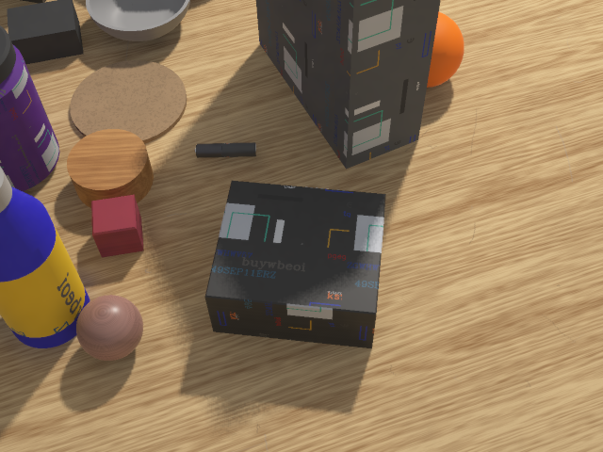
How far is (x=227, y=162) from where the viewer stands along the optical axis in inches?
22.37

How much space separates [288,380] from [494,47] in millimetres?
338

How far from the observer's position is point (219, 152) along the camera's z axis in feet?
1.848

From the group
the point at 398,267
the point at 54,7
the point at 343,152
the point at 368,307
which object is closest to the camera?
the point at 368,307

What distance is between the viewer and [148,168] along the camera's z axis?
54.4cm

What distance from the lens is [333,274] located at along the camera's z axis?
457 mm

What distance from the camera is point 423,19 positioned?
0.477m

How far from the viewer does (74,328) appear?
482mm

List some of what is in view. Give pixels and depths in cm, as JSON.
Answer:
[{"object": "battery", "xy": [225, 150], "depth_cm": 56.3}, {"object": "block", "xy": [117, 226], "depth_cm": 50.1}]

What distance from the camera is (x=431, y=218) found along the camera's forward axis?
535mm

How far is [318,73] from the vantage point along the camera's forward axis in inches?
21.14

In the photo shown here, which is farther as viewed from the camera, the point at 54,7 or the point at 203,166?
the point at 54,7

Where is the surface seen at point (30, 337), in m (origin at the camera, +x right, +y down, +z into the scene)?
(-0.166, 0.068, 0.471)

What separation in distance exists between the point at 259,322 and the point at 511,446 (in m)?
0.163

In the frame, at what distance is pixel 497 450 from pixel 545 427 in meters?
0.033

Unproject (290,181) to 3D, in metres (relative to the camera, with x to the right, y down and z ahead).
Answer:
(-0.008, -0.032, 0.557)

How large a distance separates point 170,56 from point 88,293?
0.748 ft

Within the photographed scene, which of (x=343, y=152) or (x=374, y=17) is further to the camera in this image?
(x=343, y=152)
